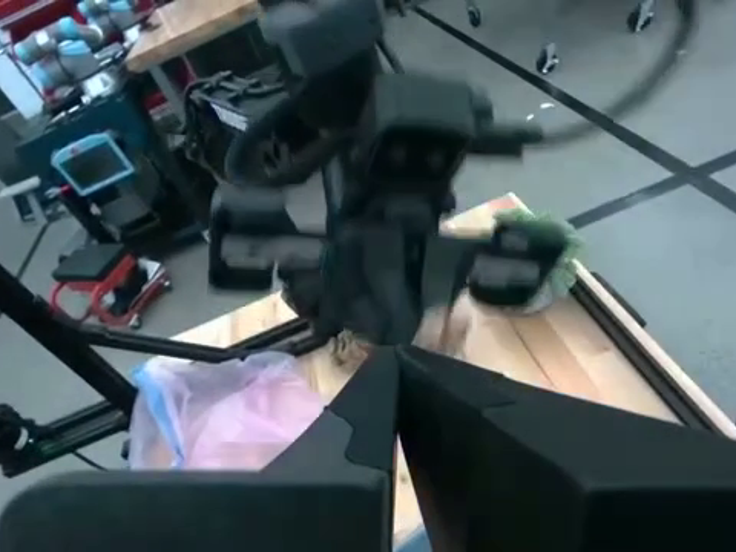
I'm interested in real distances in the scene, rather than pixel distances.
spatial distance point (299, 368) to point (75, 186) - 2.2 m.
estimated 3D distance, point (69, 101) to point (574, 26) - 3.1 m.
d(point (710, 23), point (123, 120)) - 3.1 m.
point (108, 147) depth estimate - 2.4 m.
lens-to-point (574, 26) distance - 3.3 m.
